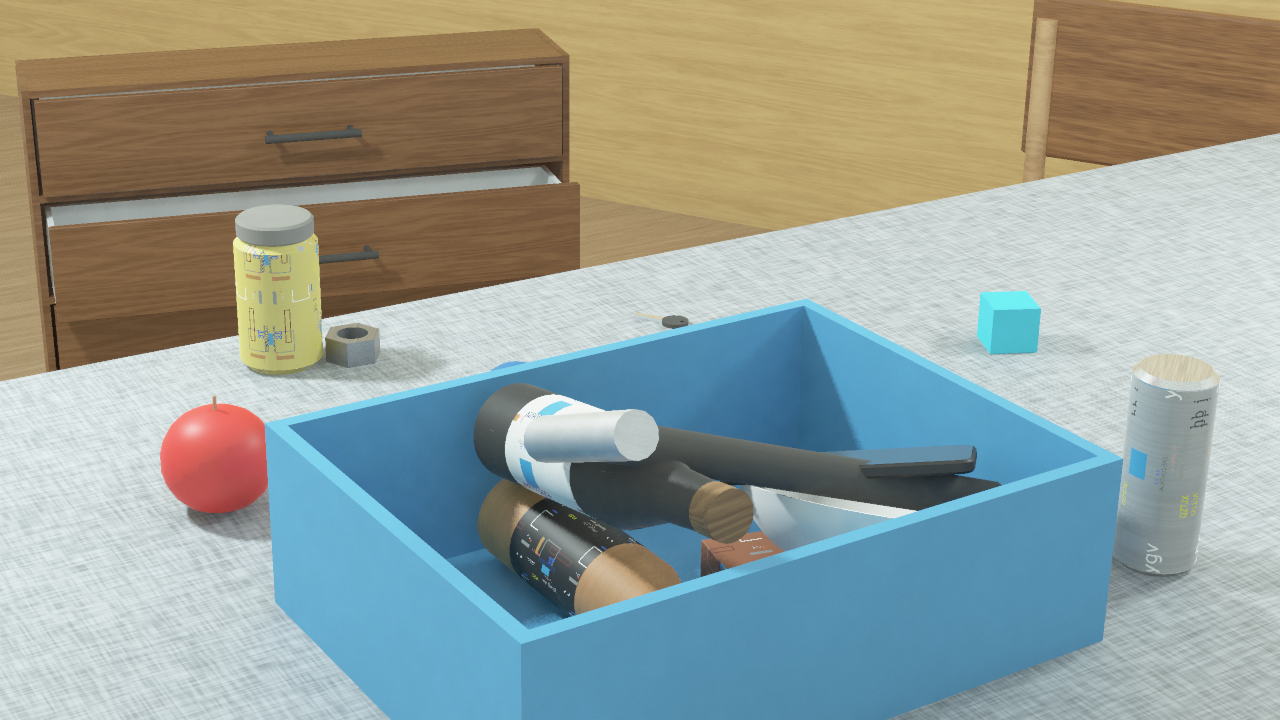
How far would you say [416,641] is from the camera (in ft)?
3.655

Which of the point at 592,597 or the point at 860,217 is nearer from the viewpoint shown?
the point at 592,597

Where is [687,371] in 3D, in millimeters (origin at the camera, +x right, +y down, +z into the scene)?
(31, 8, 1393)

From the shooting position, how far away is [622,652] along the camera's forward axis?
1.047m

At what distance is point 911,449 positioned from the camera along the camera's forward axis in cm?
126.8

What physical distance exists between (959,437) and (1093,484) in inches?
5.11

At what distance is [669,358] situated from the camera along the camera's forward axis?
138.0 cm

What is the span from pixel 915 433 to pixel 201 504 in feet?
1.525

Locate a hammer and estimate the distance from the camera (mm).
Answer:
(732,459), 1173 mm

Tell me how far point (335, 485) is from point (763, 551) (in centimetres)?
27.7

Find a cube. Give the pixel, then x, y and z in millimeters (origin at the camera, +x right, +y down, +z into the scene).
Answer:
[1008, 322], at (291, -30, 1662)

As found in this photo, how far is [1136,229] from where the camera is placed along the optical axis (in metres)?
1.959

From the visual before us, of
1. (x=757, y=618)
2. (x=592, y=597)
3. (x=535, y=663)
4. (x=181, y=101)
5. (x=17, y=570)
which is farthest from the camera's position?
(x=181, y=101)

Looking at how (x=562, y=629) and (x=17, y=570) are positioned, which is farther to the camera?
(x=17, y=570)

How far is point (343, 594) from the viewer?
1188 millimetres

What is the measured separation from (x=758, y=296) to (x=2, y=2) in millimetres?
3942

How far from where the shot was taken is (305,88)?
2819 mm

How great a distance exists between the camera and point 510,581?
1.308 m

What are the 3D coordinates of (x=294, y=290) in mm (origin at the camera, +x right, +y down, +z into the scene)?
(-260, -52, 1584)
